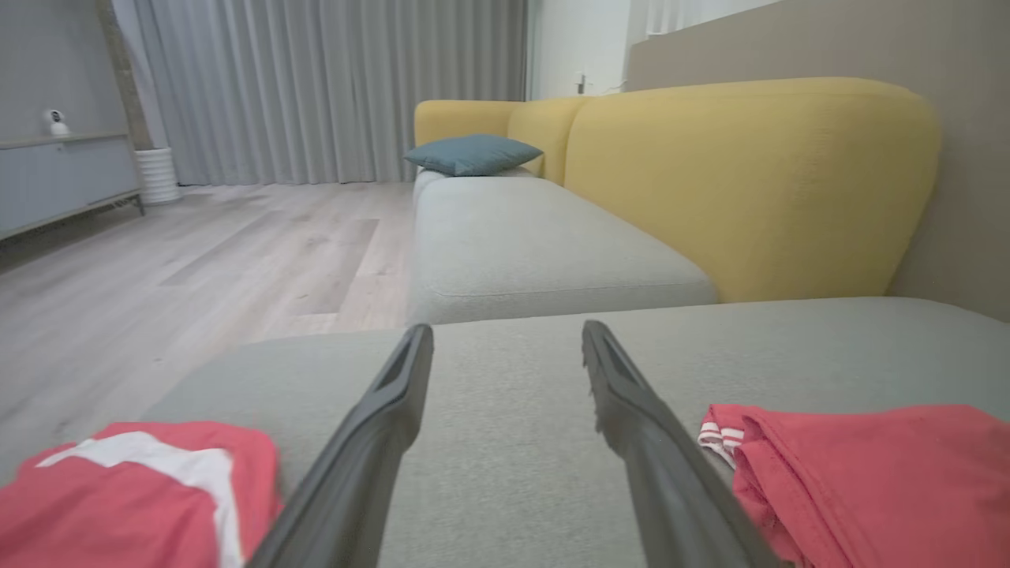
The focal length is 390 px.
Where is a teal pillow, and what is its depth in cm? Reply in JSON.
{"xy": [473, 154], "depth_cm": 164.1}
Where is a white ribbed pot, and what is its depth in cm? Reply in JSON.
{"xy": [156, 175], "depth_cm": 251.1}
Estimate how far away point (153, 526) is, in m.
0.20
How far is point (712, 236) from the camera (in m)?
0.76
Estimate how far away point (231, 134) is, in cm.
317.2
